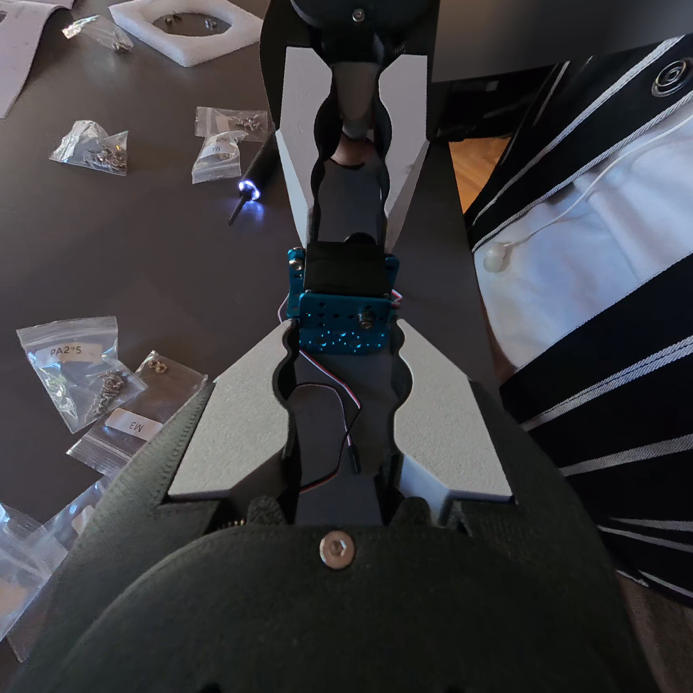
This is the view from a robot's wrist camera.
Identify whichever of the spot at (613, 403) and the spot at (6, 188) lies farther from the camera.
=> The spot at (6, 188).
What depth would a depth sensor at the camera report for the spot at (544, 282)?
=> 165 mm.
How much distance lies between the spot at (6, 188) and the spot at (616, 375), point to point?
=> 404 mm.
Depth estimate for the spot at (160, 507), please.
=> 60 mm.
From the camera's viewpoint, is the spot at (195, 213) closer in than the spot at (16, 18)? (Y/N)
=> Y.
